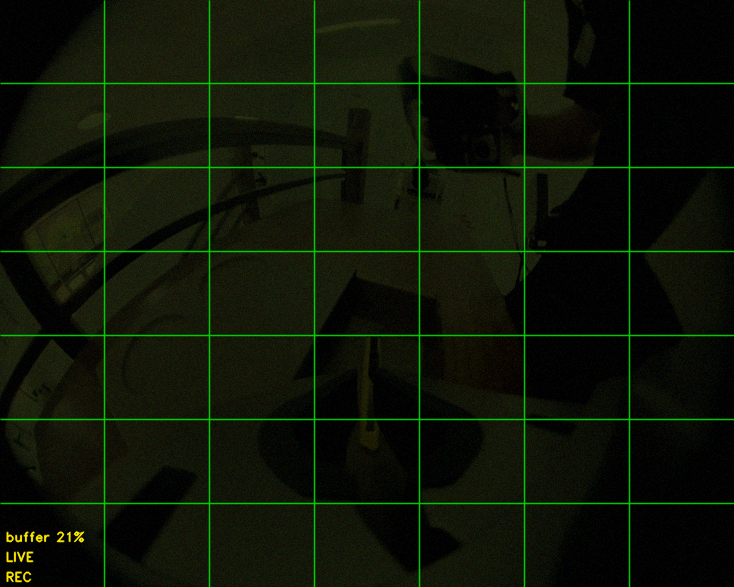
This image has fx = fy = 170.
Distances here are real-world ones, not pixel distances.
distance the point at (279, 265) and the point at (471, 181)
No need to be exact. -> 2.76 meters
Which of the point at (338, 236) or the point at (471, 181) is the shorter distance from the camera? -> The point at (338, 236)
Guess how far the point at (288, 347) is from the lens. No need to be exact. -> 0.12 meters
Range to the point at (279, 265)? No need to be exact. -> 0.19 meters
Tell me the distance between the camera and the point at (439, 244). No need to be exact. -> 0.40 meters
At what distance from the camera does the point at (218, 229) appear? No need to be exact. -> 1.65 meters
